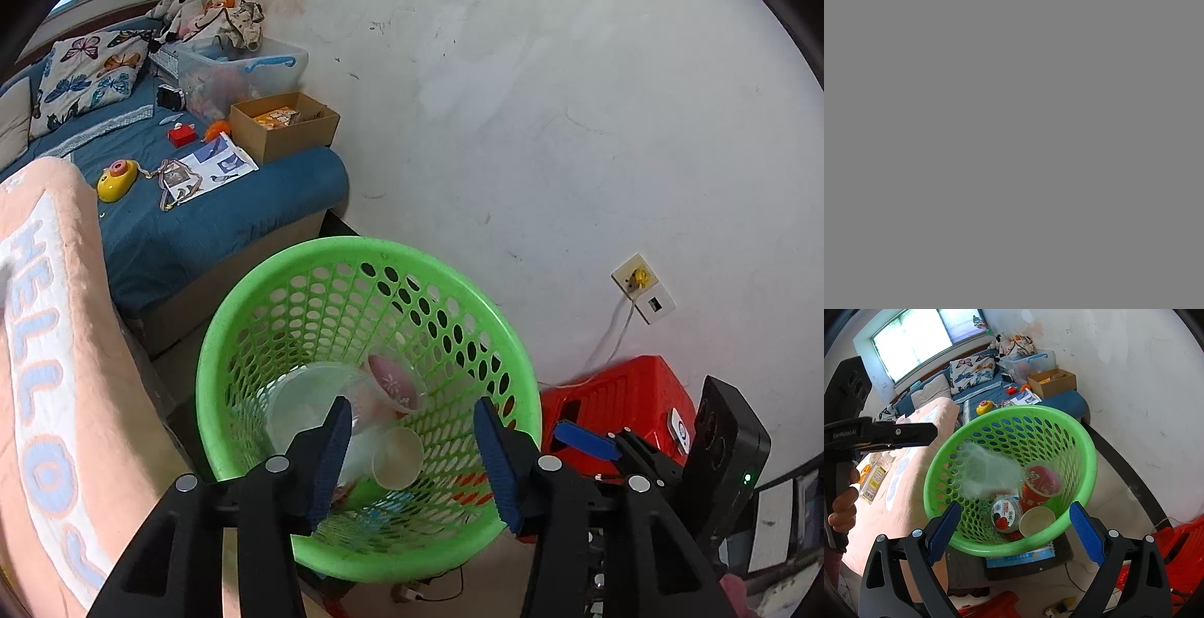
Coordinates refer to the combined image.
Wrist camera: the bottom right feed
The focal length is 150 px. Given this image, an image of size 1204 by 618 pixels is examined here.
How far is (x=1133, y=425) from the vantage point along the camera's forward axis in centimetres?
50.5

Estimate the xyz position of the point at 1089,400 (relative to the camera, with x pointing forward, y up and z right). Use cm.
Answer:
(77.0, 38.8, 45.8)

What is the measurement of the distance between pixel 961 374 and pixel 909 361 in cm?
147.1

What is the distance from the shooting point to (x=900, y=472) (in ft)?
0.894

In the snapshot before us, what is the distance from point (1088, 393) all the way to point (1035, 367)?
41.0 centimetres

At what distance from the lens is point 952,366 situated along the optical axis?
4.678 ft

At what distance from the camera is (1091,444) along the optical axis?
6.97 inches

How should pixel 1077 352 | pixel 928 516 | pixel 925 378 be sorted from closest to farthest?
pixel 928 516, pixel 1077 352, pixel 925 378

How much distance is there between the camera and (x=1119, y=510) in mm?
647

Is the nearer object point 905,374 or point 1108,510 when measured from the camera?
point 1108,510

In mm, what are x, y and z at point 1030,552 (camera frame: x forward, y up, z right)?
(327, -232, 39)

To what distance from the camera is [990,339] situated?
1.802m

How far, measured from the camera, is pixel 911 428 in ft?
0.340

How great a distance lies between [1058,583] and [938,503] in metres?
0.692

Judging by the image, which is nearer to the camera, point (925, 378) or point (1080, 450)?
point (1080, 450)

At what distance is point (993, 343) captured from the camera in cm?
139.3

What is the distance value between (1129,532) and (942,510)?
0.873 m
